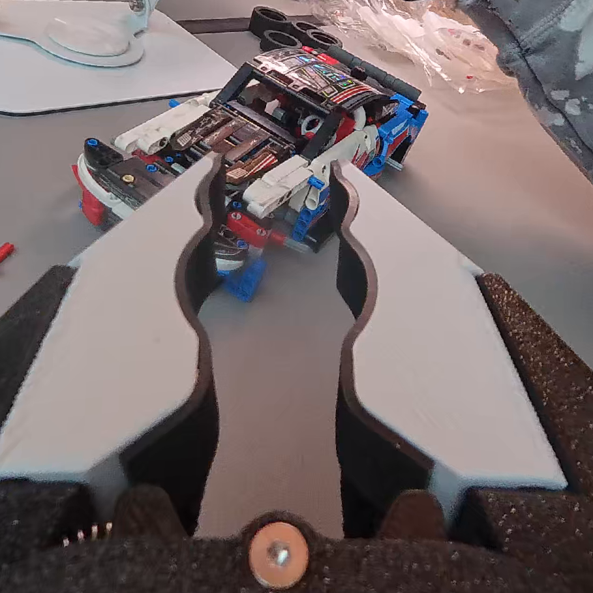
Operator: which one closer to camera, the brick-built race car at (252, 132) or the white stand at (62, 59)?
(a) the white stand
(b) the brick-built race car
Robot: (b)
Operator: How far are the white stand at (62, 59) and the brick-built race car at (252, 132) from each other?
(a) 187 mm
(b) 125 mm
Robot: (a)
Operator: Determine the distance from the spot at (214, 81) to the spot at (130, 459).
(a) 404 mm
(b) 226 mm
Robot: (a)
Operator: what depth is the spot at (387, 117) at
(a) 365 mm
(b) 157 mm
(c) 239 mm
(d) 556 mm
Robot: (a)
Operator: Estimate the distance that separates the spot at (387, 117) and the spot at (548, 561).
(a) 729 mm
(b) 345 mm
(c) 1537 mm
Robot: (b)
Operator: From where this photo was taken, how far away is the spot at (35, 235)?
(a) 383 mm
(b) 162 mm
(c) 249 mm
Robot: (c)
